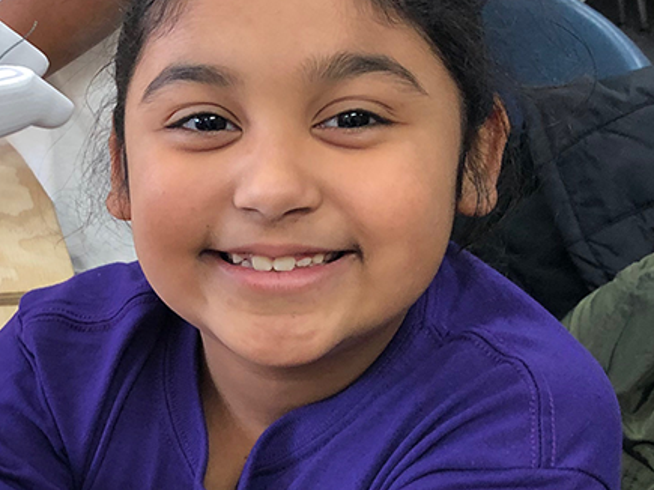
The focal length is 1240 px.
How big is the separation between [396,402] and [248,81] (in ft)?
0.62

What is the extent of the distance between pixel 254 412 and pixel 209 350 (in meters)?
0.05

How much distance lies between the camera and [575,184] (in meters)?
1.23

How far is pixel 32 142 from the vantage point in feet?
4.15

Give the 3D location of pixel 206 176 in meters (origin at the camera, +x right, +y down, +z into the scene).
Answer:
(-0.06, -0.04, 0.64)

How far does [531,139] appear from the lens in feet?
4.05

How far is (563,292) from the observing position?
1295 millimetres

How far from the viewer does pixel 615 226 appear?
1.22 m

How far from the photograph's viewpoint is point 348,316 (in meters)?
0.65

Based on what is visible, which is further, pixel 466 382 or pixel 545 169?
pixel 545 169

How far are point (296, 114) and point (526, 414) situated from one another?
190 millimetres

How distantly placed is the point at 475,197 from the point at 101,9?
1.75ft

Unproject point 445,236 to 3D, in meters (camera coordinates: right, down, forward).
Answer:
(0.06, 0.00, 0.68)

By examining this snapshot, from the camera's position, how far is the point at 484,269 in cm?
75

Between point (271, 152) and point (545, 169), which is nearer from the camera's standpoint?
point (271, 152)

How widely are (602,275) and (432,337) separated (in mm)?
559

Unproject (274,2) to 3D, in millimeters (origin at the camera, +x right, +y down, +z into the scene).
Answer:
(-28, -122, 643)

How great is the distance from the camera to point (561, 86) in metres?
1.24

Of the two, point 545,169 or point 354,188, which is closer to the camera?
point 354,188

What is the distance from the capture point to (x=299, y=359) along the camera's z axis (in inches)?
25.6

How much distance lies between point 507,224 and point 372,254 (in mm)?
656
